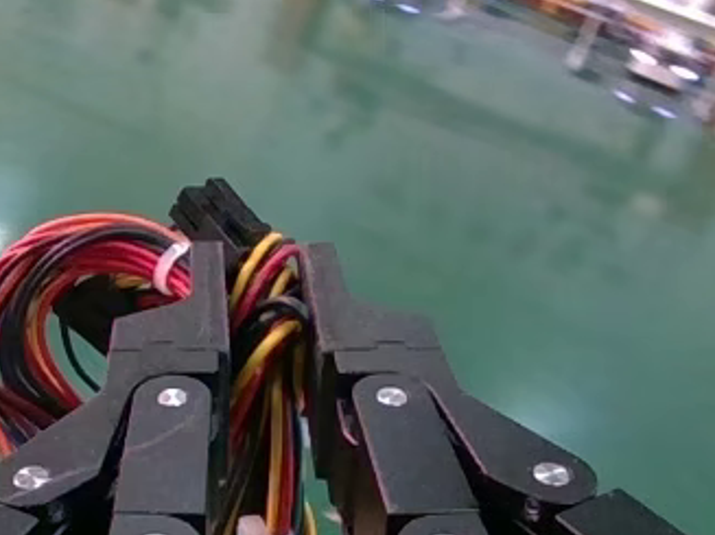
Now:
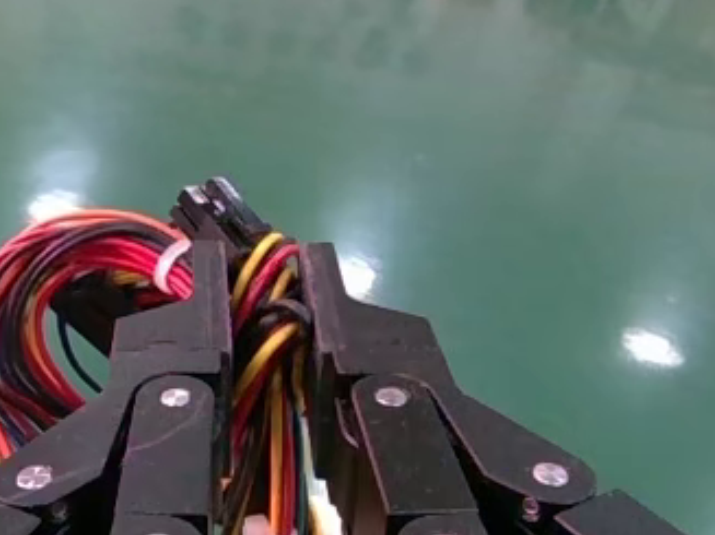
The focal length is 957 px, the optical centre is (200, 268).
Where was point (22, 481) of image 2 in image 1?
on the gripper
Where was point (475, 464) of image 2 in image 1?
on the gripper
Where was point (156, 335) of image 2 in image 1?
on the gripper
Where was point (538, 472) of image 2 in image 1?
on the gripper
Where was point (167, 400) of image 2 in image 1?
on the gripper
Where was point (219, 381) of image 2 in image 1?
on the gripper
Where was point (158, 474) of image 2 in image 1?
on the gripper
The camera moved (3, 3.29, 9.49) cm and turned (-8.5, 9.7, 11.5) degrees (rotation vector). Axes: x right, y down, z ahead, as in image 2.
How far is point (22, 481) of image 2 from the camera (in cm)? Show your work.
In image 1: it moves with the camera, so can't triangulate
Estimated depth ≈ 10.0 cm
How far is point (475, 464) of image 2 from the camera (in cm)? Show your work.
In image 1: it moves with the camera, so can't triangulate
Estimated depth ≈ 10.4 cm
